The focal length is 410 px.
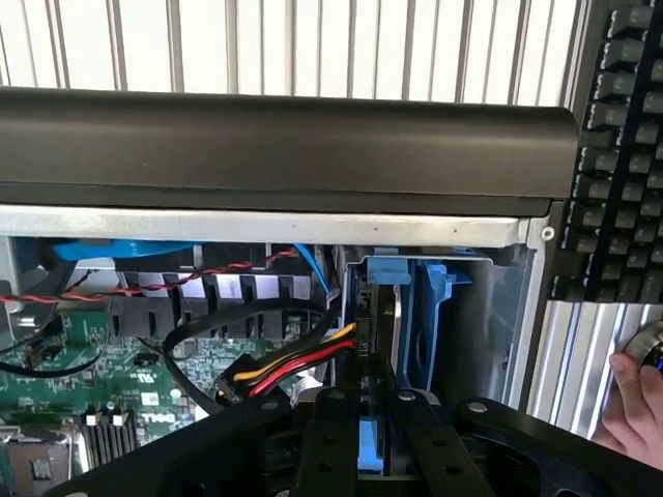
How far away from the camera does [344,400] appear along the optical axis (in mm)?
105

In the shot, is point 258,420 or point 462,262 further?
point 462,262

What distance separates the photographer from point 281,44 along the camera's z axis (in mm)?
285

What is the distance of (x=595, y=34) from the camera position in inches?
10.75

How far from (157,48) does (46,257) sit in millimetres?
185

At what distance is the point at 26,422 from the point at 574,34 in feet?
1.71

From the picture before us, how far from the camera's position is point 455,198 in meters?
0.14

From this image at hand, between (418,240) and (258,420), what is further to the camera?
(418,240)

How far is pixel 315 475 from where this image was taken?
7.2 cm

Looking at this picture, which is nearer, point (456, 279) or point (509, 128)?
point (509, 128)

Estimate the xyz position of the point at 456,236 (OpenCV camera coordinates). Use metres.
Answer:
(0.044, -0.006, 0.144)

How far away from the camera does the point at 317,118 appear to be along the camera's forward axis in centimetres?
13.4

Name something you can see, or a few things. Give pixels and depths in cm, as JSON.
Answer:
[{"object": "keyboard", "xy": [622, 124], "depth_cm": 26.5}, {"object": "disk", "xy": [380, 331], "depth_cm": 17.3}]

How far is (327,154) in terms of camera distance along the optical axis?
0.13 meters

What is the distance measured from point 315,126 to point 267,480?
0.341 ft

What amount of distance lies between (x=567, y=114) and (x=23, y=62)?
1.115ft

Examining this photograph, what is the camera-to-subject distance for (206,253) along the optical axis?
0.21 m

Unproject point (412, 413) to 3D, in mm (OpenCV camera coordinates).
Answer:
(20, 39, 98)
